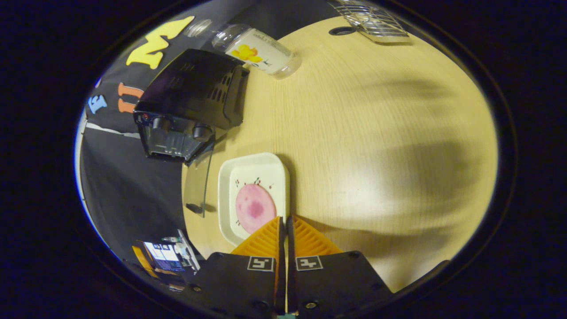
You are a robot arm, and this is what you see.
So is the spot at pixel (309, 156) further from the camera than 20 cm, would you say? No
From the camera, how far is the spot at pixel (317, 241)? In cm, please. 9.2 cm
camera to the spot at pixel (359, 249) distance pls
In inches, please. 3.7 in
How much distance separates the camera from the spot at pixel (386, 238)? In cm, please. 8.0 cm
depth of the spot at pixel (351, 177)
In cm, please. 11.3 cm
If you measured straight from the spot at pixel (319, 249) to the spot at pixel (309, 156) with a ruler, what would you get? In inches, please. 3.9 in
